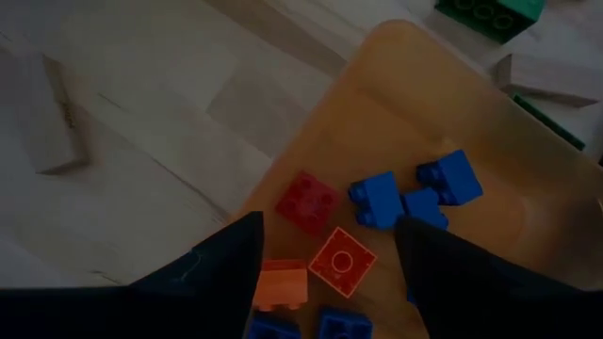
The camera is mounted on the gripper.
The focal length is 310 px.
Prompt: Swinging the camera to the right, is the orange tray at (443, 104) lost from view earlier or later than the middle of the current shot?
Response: later

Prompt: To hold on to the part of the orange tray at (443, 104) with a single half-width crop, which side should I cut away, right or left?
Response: left

